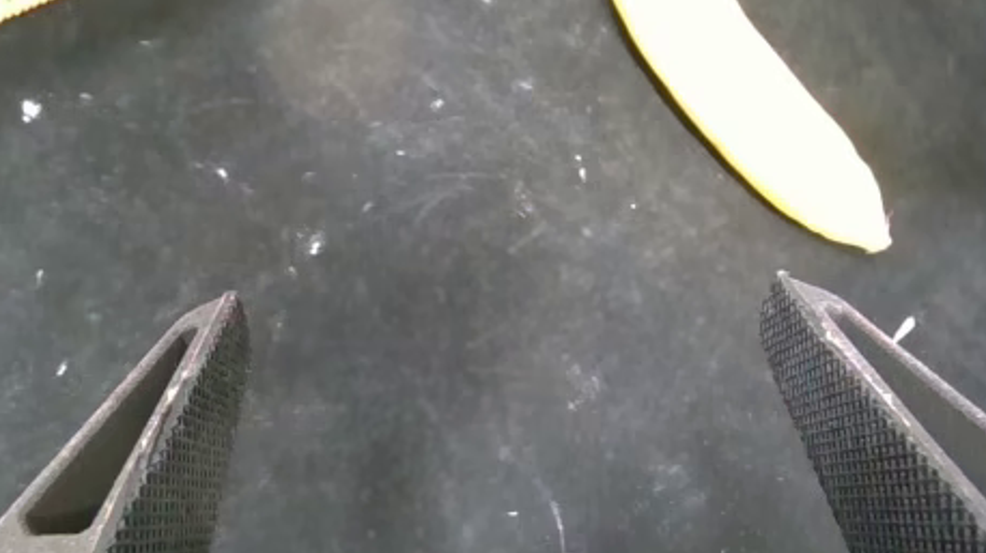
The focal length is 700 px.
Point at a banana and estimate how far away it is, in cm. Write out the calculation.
Pixel: (724, 74)
Edge pixels: (701, 130), (785, 67)
Size in the image = √((785 − 701)² + (130 − 67)²) = 105 px
Real size ≈ 3.7 cm
Depth = focal length × real size ÷ size in the image = 700 × 3.7 ÷ 105 = 24.7 cm
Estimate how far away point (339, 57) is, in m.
0.236
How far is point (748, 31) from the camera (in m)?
0.254
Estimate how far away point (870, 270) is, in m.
0.278
